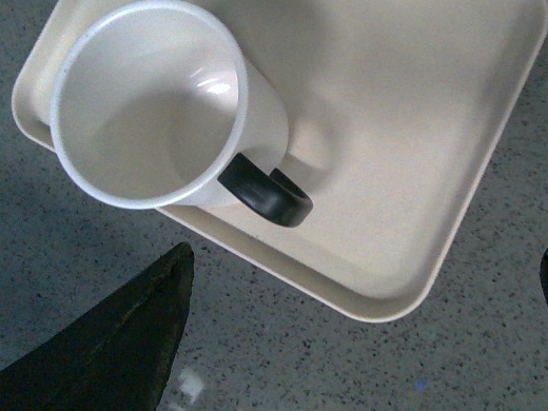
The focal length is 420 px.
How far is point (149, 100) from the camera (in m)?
0.219
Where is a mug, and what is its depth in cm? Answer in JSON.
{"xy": [165, 118], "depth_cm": 24.5}
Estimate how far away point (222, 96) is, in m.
0.256
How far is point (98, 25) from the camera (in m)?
0.173
